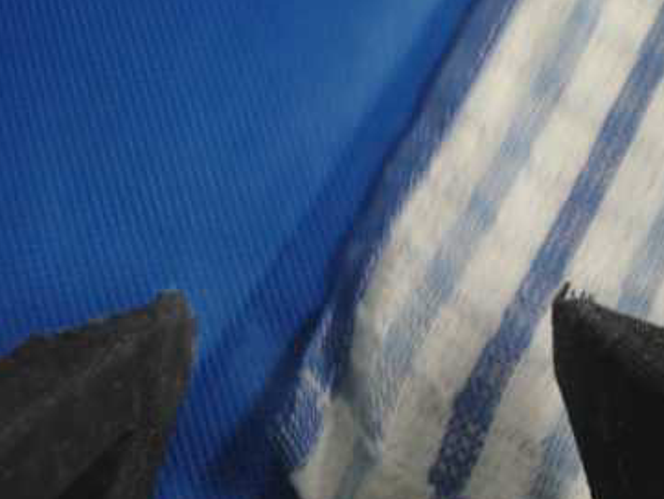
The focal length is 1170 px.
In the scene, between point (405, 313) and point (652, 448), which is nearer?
point (652, 448)

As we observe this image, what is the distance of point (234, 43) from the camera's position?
18.4cm

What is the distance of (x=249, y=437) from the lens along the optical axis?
0.535 feet

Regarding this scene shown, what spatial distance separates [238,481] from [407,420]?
0.082 ft

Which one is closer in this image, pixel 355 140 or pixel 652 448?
pixel 652 448

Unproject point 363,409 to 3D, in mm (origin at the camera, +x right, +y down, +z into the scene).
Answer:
(4, 22, 163)

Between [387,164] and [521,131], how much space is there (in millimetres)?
22

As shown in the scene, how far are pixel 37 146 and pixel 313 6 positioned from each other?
1.89 inches

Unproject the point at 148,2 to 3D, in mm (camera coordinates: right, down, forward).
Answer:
(-29, -39, 186)

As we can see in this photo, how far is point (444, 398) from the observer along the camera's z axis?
165 millimetres

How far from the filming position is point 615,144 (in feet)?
0.591

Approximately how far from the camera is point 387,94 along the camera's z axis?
0.183m

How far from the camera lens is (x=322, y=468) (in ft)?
0.528

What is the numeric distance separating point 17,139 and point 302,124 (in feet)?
0.142

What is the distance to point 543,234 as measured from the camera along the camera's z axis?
0.574 ft

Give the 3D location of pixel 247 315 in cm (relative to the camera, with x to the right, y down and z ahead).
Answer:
(-1.2, 1.0, 17.0)

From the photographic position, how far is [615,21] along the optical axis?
0.189 m

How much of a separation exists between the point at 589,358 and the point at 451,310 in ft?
0.103

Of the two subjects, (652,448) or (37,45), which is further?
(37,45)

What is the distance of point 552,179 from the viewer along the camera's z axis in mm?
178
